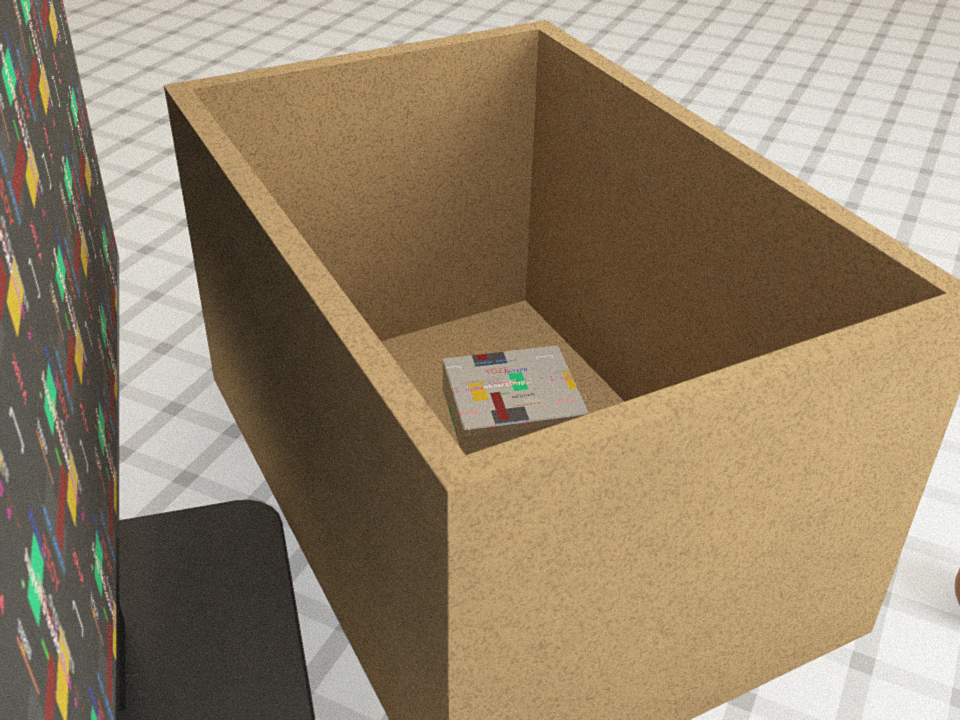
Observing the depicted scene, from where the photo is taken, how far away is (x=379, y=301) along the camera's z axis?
2.532 ft

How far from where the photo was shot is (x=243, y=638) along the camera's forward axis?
566 mm

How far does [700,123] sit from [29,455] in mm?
401

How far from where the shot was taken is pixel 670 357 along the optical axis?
67.2cm

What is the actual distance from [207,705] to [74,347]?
19.3 centimetres

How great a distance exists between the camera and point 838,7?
4.627 feet

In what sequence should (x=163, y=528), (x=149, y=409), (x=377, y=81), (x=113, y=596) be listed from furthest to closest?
(x=149, y=409) > (x=377, y=81) > (x=163, y=528) > (x=113, y=596)

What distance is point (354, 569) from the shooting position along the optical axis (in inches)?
20.37

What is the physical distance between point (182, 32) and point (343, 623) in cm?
94.9

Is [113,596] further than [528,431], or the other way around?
[528,431]

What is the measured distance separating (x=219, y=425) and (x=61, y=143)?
245 mm

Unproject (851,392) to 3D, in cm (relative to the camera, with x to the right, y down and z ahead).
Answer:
(15.4, 1.4, 44.2)

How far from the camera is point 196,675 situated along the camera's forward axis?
0.547 metres

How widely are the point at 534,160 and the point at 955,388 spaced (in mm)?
367

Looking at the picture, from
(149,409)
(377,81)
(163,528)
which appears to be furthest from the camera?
(149,409)

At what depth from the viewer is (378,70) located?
67.0 centimetres

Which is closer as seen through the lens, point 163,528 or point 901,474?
point 901,474

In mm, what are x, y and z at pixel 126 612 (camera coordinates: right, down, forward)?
(-192, 137, 579)

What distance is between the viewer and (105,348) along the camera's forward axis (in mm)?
581

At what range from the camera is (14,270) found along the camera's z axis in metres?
0.365

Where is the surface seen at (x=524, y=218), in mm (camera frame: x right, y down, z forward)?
(33, -105, 793)

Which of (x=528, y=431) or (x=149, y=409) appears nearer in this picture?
(x=528, y=431)

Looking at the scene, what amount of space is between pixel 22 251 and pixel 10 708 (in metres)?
0.175
